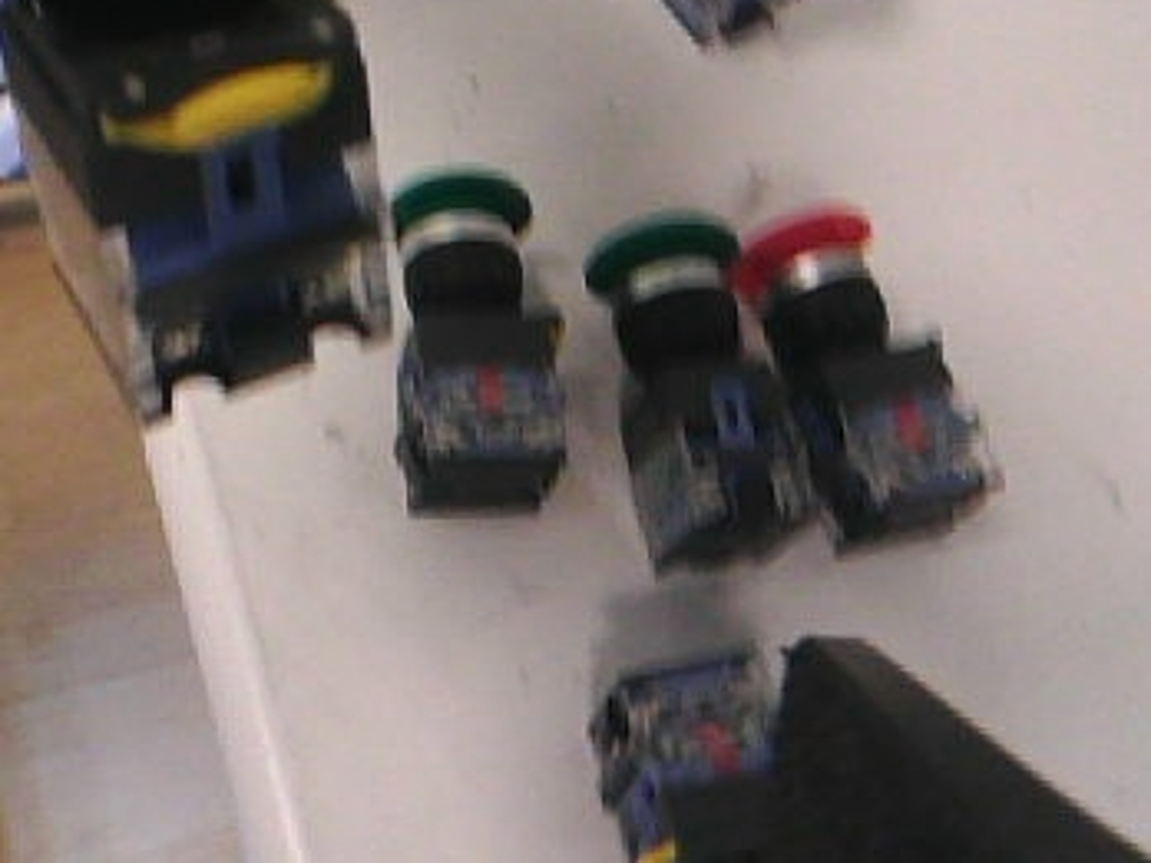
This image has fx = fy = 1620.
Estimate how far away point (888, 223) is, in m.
0.463
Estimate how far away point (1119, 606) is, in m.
0.408
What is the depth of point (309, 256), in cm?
19.7
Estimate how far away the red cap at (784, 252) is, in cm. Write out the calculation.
Actual span ≈ 3.7 cm
Endpoints: (735, 281), (858, 211)
Span in pixels = √((858 - 735)² + (281 - 211)²) = 142 px
Distance from the camera = focal length × actual span / span in pixels = 1620 × 3.7 / 142 = 42.2 cm
